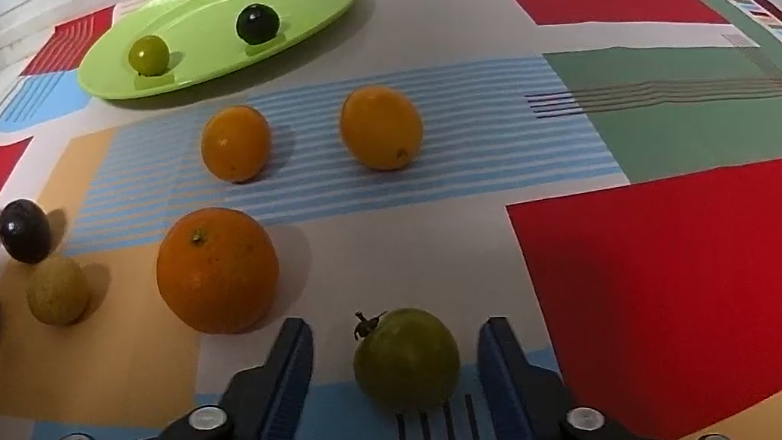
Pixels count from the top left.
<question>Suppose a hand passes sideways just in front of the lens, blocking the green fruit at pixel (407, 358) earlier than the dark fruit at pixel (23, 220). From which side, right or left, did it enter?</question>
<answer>Right</answer>
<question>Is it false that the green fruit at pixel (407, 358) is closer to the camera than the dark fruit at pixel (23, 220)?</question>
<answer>No</answer>
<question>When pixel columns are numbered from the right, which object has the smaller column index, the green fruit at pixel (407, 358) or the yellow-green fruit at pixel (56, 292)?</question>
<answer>The green fruit</answer>
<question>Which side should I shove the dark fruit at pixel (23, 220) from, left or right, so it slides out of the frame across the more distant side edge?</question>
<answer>Left</answer>
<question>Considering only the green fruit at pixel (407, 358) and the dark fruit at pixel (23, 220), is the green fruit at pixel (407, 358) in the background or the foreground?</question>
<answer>The foreground</answer>
